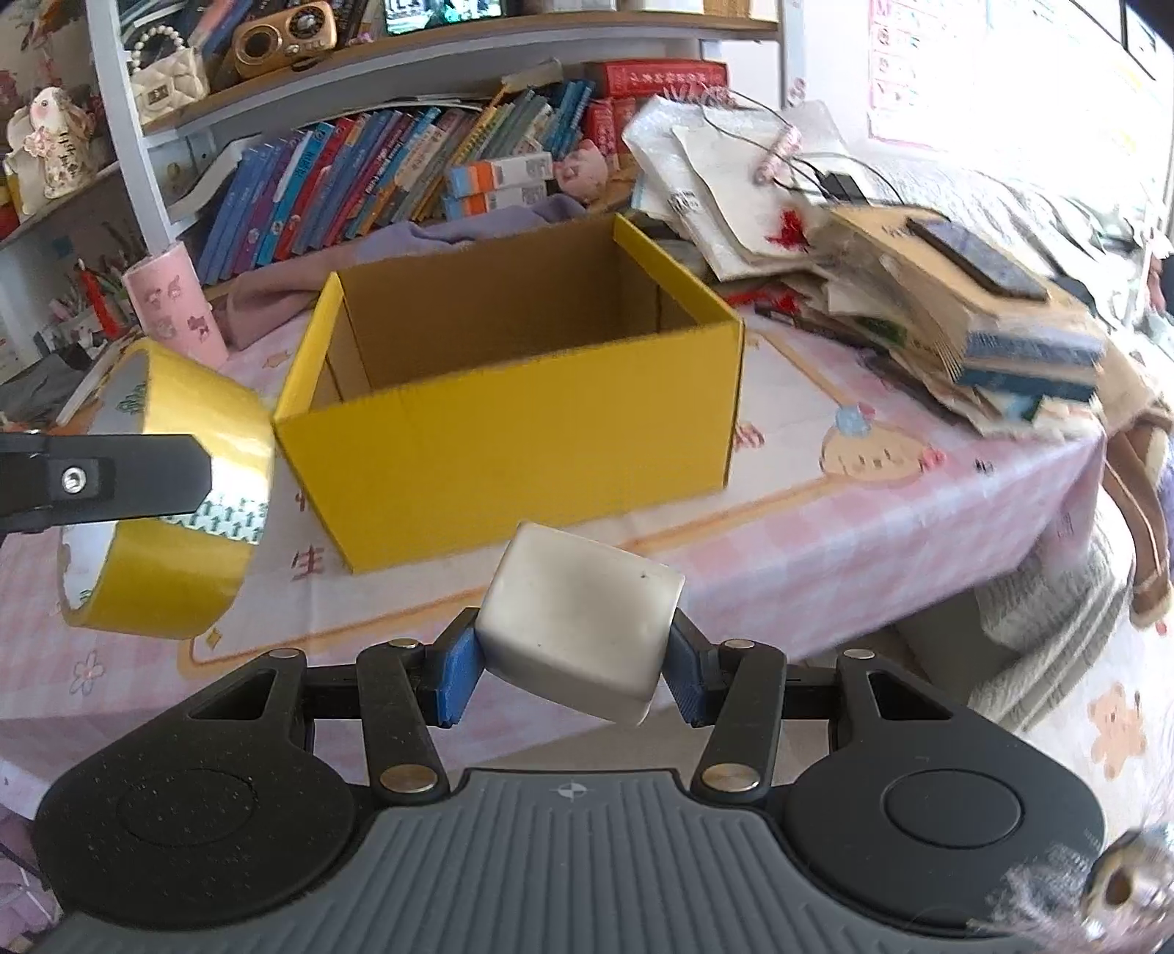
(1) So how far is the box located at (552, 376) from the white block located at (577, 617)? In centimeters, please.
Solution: Approximately 15.0 centimeters
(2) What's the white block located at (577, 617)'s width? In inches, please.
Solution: Approximately 1.7 inches
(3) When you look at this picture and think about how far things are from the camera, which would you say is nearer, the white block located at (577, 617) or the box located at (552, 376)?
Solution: The white block
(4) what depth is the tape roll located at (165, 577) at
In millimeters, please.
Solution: Approximately 106 millimeters
